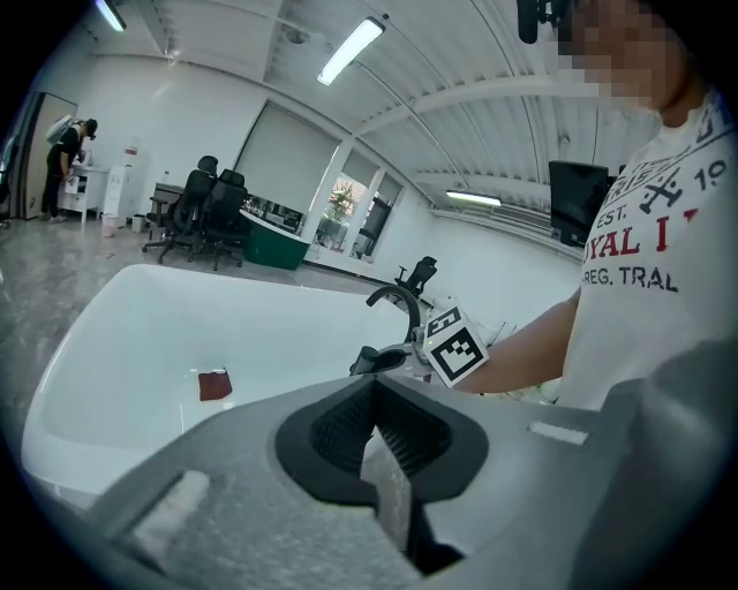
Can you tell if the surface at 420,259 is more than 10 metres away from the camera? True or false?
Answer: false
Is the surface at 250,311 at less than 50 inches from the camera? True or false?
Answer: true
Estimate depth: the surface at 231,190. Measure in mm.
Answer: 1671 millimetres
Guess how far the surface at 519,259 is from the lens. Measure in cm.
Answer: 310.1 centimetres
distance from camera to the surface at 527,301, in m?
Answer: 2.923 metres
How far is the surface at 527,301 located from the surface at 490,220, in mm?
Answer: 1943 millimetres
